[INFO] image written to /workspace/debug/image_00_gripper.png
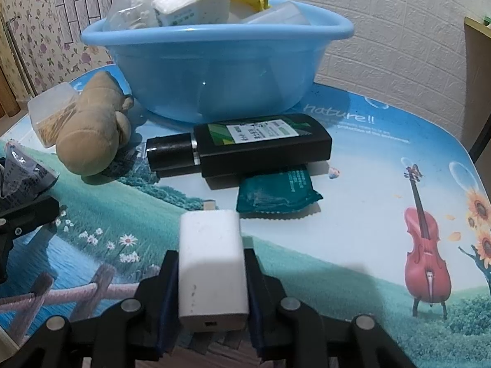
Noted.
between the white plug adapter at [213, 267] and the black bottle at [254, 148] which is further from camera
The black bottle.
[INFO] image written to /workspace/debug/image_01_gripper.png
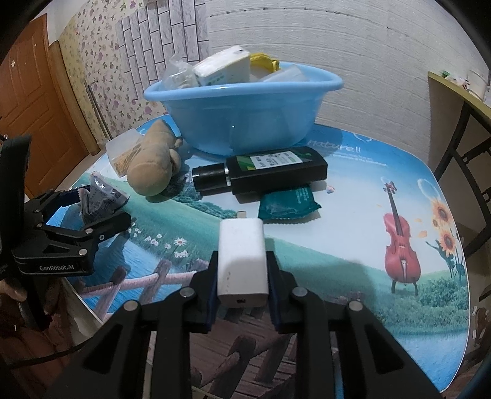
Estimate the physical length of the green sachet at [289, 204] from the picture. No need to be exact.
5 cm.
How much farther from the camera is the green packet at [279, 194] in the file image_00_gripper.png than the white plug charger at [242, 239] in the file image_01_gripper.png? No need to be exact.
5 cm.
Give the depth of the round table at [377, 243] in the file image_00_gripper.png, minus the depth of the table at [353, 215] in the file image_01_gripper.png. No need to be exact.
-2 cm.
